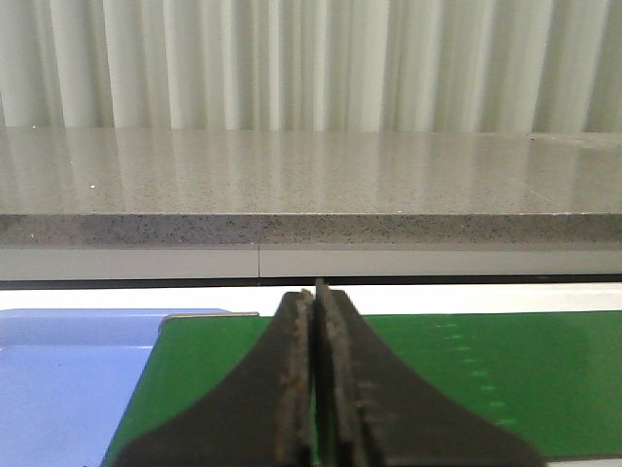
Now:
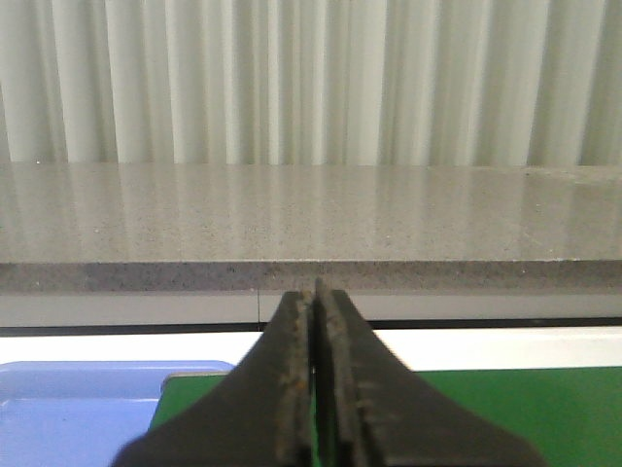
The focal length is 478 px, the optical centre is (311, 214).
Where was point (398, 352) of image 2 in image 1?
[401, 306]
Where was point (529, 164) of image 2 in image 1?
[534, 131]
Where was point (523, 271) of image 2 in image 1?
[530, 226]
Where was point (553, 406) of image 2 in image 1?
[562, 346]
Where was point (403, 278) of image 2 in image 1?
[407, 232]
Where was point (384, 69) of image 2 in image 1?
[387, 30]
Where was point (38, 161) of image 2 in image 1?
[34, 125]
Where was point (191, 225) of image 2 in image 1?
[190, 182]
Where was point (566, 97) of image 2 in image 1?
[573, 60]
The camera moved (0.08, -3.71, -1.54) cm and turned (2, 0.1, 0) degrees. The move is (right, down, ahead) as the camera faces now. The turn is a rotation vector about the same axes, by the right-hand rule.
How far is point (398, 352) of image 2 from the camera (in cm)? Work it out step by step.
In image 1: (401, 306)
Lens distortion: small
Without the rotation = (401, 306) rotated by (-2, -0.1, 0) degrees = (401, 323)
Disparity in y = 323 - 352 = -29 px
Pixels from centre = 323 - 214 = 109 px
Depth = (focal length * move down - pixels from centre * move ahead) / disparity = (478 * (-3.71) - 109 * (-1.54)) / (-29) = (-1773.38 - (-167.86)) / (-29) = -1605.52 / (-29) = 55.4 cm
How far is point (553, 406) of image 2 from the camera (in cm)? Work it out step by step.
In image 1: (562, 346)
Lens distortion: small
Without the rotation = (562, 346) rotated by (-2, -0.1, 0) degrees = (564, 364)
Disparity in y = 364 - 406 = -42 px
Pixels from centre = 364 - 214 = 150 px
Depth = (focal length * move down - pixels from centre * move ahead) / disparity = (478 * (-3.71) - 150 * (-1.54)) / (-42) = (-1773.38 - (-231)) / (-42) = -1542.38 / (-42) = 36.7 cm
